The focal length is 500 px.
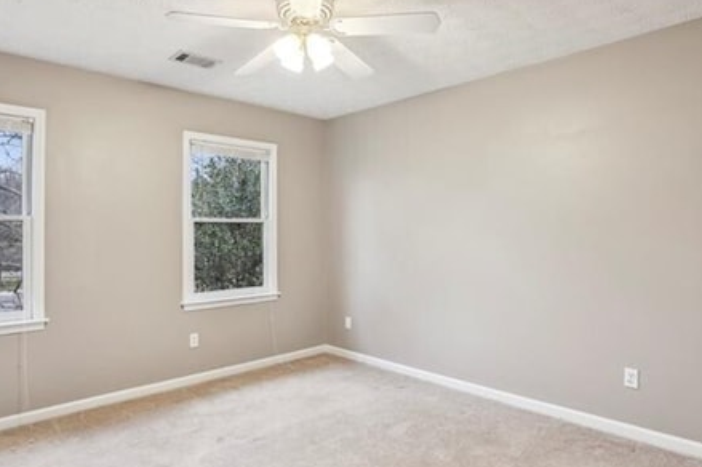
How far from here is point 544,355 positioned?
3.56 metres

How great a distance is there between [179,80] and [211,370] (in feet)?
7.96

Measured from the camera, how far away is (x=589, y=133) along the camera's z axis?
3351mm

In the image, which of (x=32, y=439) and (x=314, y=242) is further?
(x=314, y=242)

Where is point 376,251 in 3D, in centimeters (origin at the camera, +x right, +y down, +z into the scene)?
(24, 18, 476)

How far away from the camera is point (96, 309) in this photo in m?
3.69

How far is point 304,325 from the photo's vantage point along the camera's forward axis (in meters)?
5.10

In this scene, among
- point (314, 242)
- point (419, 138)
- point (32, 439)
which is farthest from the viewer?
point (314, 242)

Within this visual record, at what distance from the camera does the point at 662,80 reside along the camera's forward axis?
9.93 ft

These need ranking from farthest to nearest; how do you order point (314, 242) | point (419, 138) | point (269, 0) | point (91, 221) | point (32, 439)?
point (314, 242)
point (419, 138)
point (91, 221)
point (32, 439)
point (269, 0)

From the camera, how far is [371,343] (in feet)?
15.8

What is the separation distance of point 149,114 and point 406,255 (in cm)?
244

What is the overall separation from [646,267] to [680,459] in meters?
1.09

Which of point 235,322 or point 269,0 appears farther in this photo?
point 235,322

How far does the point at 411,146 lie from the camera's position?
4.45 meters

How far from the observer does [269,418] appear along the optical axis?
3448mm

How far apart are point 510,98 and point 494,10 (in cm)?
110

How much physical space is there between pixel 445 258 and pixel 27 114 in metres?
3.23

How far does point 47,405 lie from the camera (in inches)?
135

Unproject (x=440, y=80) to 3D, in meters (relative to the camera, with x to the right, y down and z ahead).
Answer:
(0.70, -1.19, 3.97)

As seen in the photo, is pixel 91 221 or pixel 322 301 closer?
pixel 91 221

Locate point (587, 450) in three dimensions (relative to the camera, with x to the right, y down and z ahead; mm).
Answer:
(1388, 1274, 2956)

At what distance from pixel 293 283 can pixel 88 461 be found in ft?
8.29
